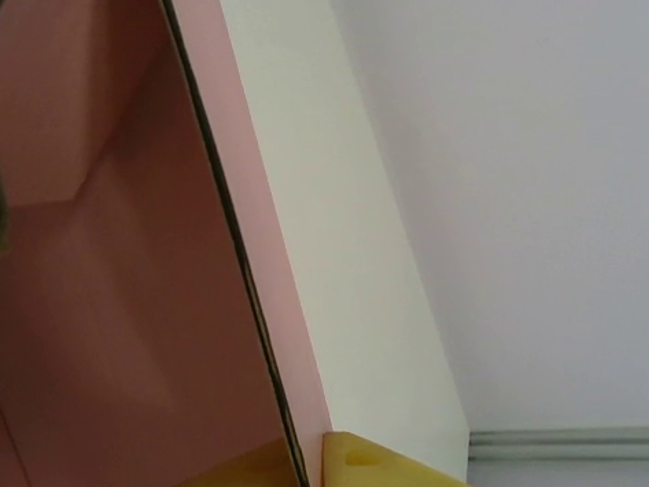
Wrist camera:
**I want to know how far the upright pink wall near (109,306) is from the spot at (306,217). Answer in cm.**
Approx. 22.7 centimeters

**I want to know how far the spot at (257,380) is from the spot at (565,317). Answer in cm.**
Approx. 56.2 centimeters

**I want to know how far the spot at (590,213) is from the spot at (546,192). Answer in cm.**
Approx. 4.7 centimeters

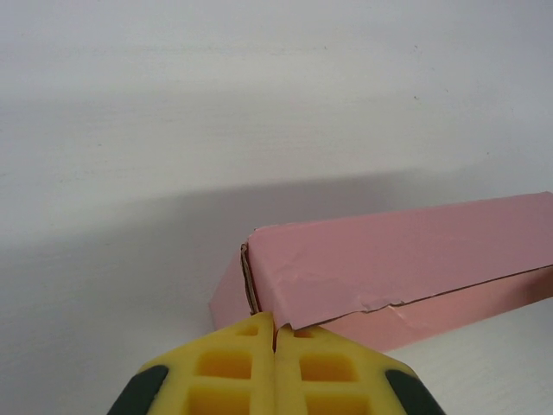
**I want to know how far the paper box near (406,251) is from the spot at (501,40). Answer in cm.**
Approx. 42.1 centimeters

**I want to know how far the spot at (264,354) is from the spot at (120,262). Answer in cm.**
Approx. 14.1 centimeters

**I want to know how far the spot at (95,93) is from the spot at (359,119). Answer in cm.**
Approx. 19.8 centimeters

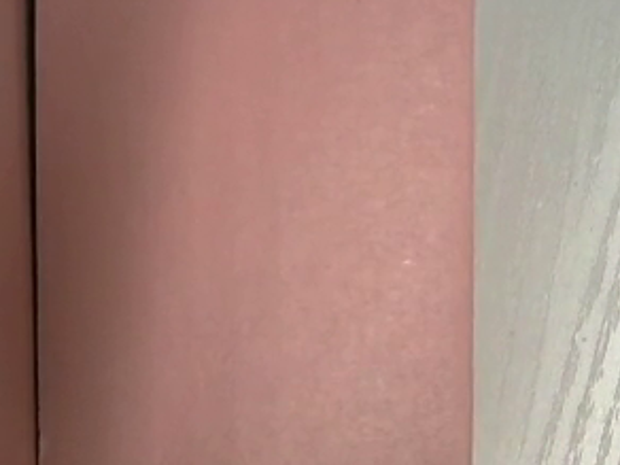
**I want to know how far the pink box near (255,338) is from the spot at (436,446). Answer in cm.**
Approx. 2.0 centimeters

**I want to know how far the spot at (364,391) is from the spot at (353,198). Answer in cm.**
Approx. 1.8 centimeters

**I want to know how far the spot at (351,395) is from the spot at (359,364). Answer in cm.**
Approx. 0.3 centimeters

